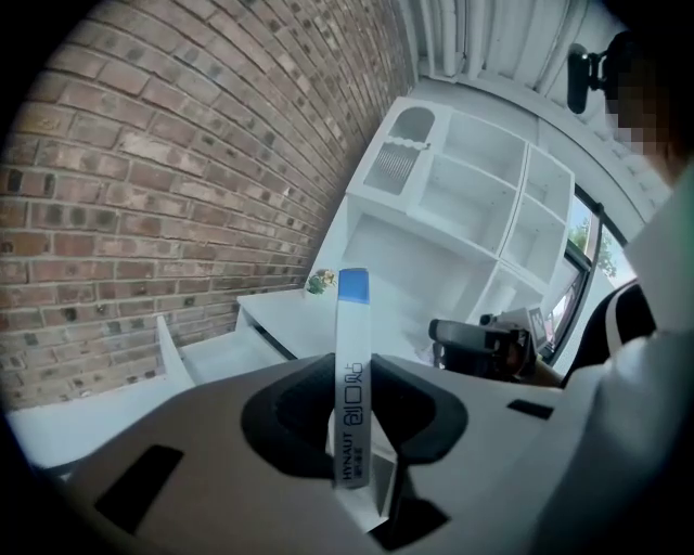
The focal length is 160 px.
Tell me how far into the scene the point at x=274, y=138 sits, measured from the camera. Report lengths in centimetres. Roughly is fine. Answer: 41
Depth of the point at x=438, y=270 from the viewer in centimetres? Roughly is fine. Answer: 84
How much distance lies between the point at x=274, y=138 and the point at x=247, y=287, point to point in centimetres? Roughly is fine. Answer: 58
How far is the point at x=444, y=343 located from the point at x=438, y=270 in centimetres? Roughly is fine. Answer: 79
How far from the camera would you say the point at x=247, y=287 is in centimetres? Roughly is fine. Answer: 63
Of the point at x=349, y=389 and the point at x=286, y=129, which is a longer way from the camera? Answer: point at x=286, y=129
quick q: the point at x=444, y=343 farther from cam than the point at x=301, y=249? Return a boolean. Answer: false
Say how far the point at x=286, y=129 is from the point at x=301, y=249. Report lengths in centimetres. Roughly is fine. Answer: 55
